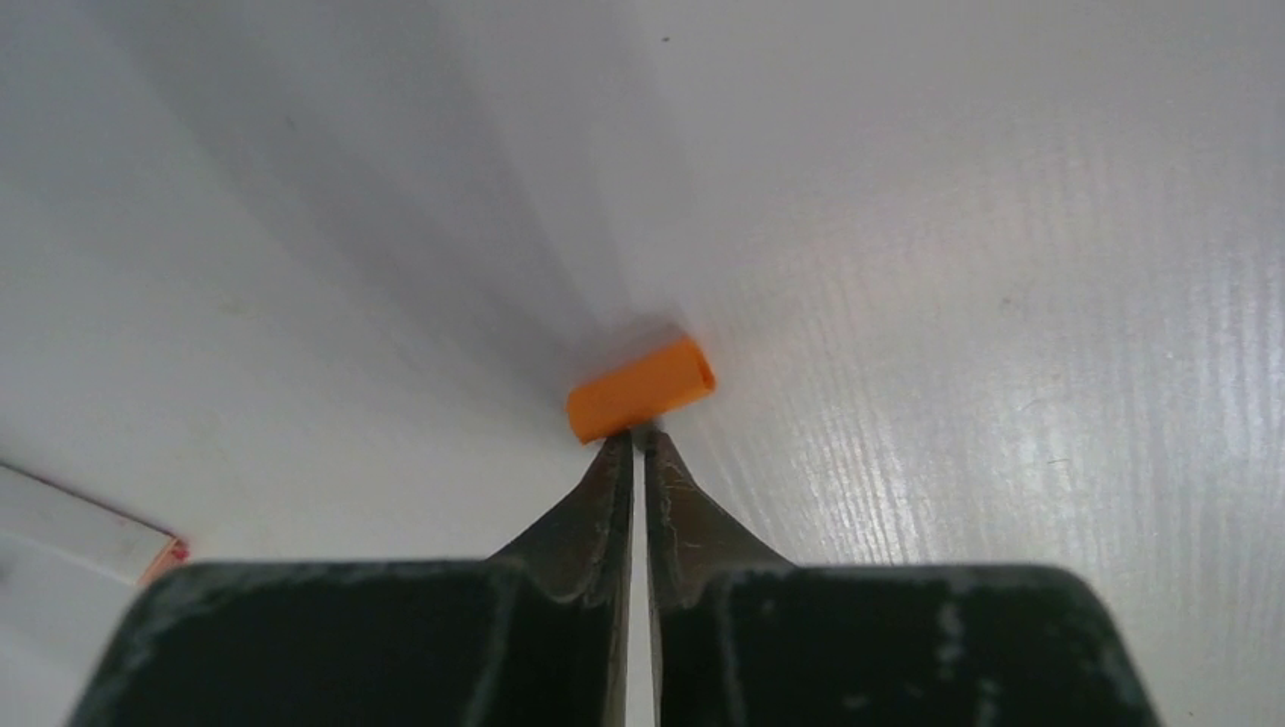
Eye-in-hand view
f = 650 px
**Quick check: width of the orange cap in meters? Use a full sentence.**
The orange cap measures 0.012 metres across.

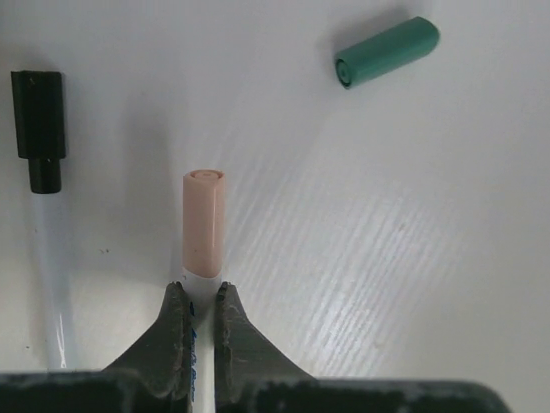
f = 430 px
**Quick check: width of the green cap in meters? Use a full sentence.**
The green cap measures 0.012 metres across.

